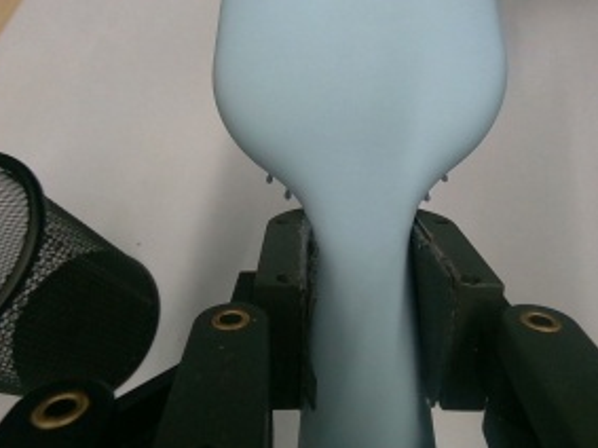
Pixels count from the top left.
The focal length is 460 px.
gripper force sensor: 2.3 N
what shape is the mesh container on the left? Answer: it's shaped like a cylinder.
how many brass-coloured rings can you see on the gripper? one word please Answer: three
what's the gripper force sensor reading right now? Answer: the gripper force sensor reads 2.3 N.
Out of the point at (248,62) and the point at (36,360), which one is the farther away? Answer: The point at (36,360).
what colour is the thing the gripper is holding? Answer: it's light blue.
